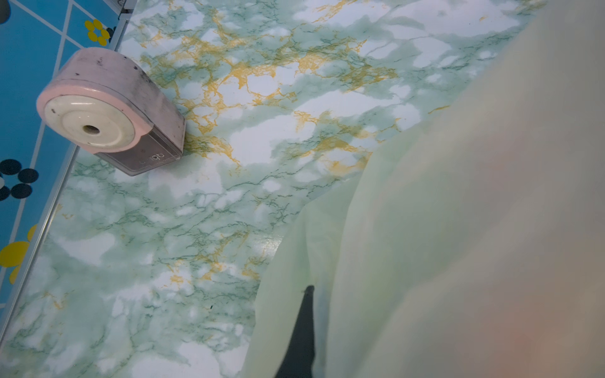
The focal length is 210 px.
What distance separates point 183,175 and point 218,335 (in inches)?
5.84

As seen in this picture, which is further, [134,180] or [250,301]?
[134,180]

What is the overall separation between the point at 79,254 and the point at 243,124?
0.676ft

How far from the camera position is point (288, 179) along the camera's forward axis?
0.213 metres

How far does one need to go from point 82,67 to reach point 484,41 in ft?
1.190

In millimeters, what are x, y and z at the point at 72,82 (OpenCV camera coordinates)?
(-162, -57, 141)

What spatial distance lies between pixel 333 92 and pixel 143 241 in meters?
0.242

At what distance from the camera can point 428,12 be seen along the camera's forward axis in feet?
0.797

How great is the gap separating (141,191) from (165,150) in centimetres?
6.8

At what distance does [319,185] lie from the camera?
209mm

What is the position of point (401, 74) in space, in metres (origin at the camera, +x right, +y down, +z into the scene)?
(0.092, -0.101, 0.228)

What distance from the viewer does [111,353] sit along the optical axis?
0.626 ft

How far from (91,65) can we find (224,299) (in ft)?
0.661

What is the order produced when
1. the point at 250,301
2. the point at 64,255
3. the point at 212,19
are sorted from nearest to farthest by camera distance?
the point at 250,301
the point at 64,255
the point at 212,19

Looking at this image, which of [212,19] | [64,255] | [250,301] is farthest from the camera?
[212,19]

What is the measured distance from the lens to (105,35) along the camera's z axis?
33.2cm

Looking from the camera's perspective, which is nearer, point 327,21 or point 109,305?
point 109,305

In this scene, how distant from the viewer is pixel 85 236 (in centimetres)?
21.9

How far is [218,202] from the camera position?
214 mm

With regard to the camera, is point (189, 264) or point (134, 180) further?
point (134, 180)

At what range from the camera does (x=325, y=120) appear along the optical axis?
0.224 meters

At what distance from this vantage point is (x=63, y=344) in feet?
0.645

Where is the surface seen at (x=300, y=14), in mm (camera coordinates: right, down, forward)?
(-19, -185, 260)
